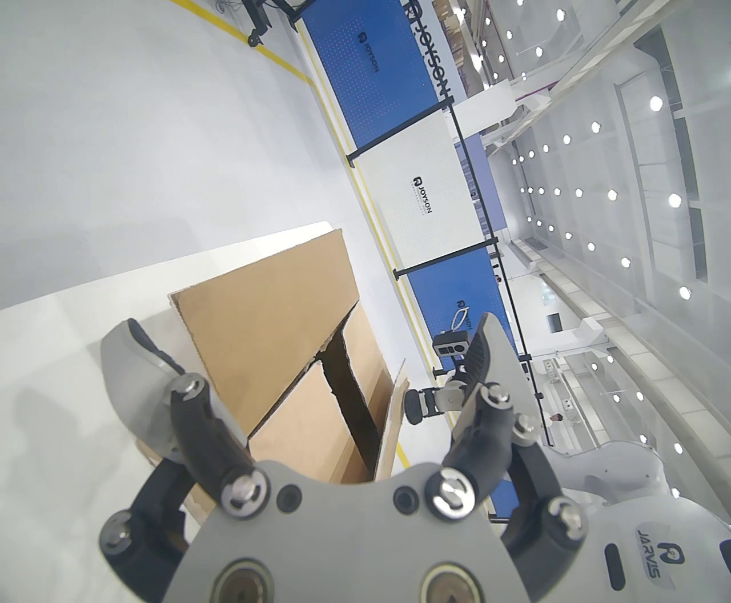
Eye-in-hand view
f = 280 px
| the surface at x=171, y=347 depth (centimetres) | 32.9 |
| the box at x=274, y=337 distance from lens (centimetres) | 24.4 |
| depth reading for the surface at x=161, y=489 (centimetres) | 7.6 |
